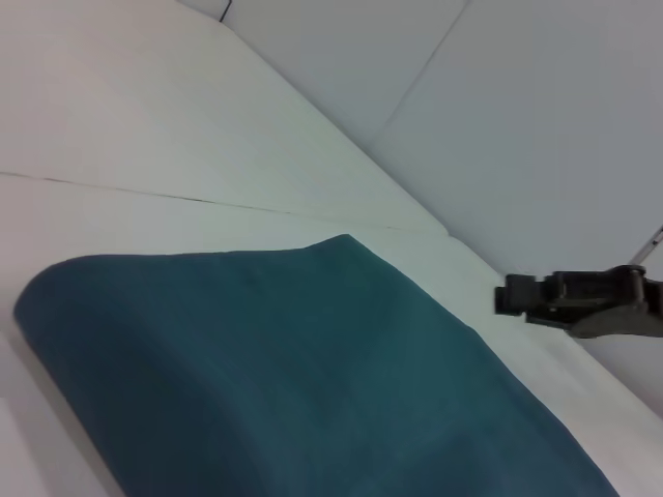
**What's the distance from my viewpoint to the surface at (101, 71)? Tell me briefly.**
Relative to the camera, the surface at (101, 71) sits at a depth of 569 millimeters.

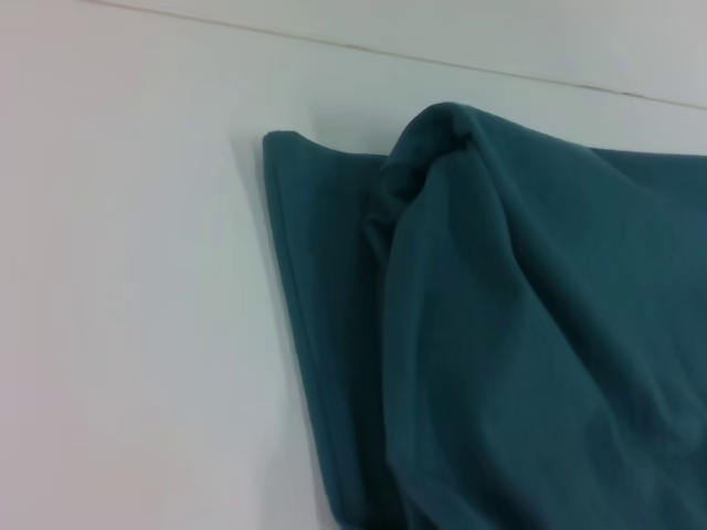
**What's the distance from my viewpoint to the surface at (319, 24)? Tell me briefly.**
Relative to the camera, the surface at (319, 24) sits at a depth of 323 millimeters.

